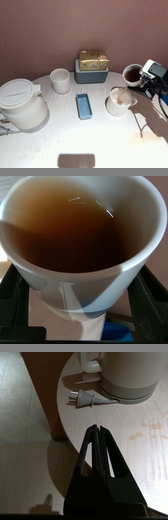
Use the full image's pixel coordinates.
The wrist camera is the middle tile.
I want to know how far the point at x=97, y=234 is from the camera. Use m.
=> 0.110 m
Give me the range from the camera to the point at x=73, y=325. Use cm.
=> 26.1 cm
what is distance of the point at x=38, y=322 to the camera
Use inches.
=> 8.9 in
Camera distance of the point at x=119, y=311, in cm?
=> 62.4 cm
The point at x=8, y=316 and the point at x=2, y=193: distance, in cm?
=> 22.9 cm
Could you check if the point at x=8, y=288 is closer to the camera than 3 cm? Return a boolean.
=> false
